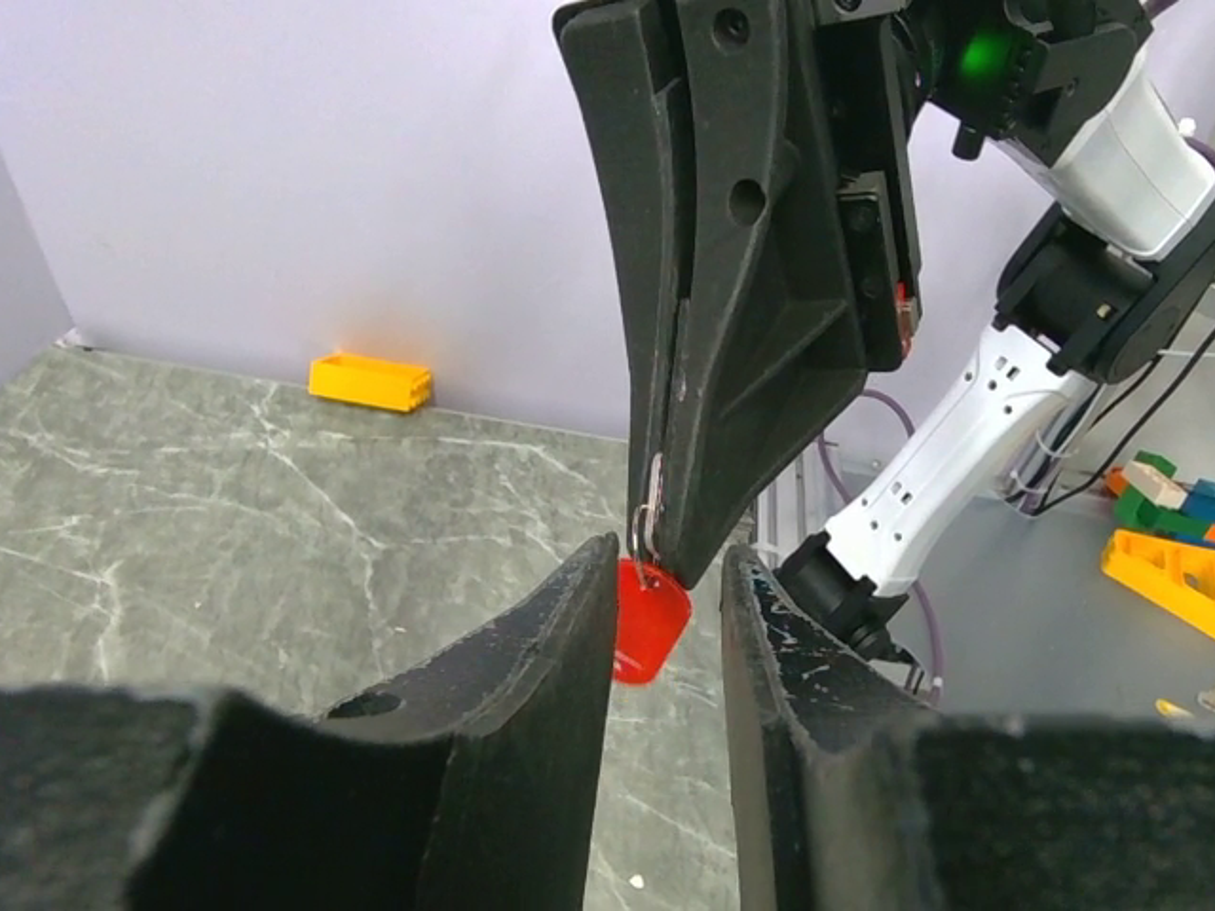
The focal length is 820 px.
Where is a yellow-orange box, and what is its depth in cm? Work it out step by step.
Position in the image: (371, 382)
Opposite edges: (310, 371), (432, 392)
Apparent size = √((432 − 310)² + (392 − 371)²) = 124 px
Physical size ≈ 11.4 cm
Depth = focal length × physical size ÷ apparent size = 820 × 11.4 ÷ 124 = 75.4 cm
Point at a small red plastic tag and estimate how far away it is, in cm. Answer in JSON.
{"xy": [650, 617], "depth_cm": 17.6}
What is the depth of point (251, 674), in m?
0.59
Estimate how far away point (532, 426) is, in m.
0.84
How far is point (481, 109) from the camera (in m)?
0.67
